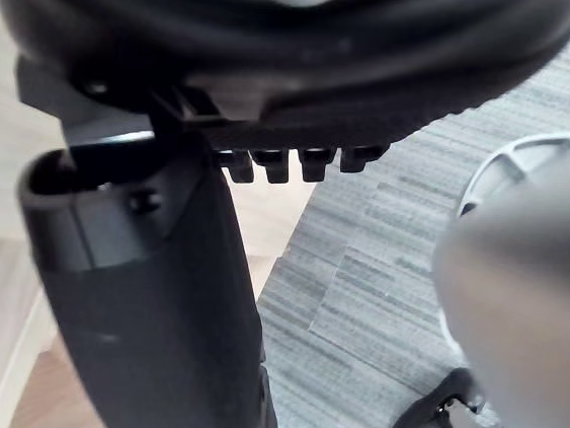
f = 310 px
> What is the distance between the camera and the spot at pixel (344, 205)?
around 61 cm
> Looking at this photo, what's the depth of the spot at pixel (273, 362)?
around 60 cm
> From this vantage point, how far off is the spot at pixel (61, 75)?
around 5 cm
